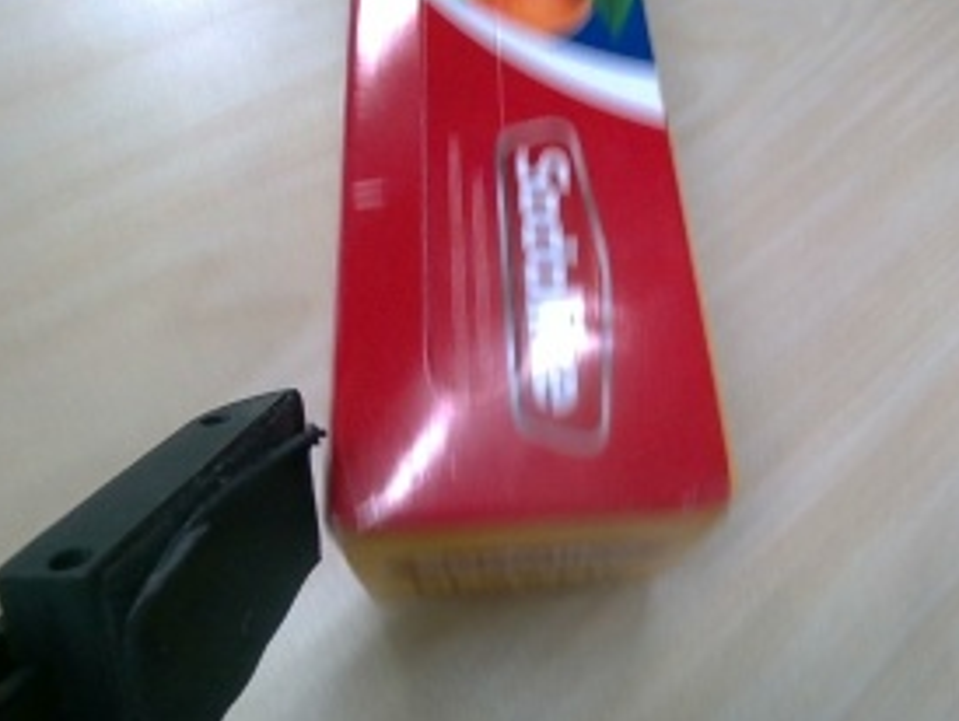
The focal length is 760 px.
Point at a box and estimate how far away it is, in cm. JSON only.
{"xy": [530, 456], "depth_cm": 10.9}
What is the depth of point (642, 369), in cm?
11.7
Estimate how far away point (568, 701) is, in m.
0.135
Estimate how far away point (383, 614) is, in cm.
13.7
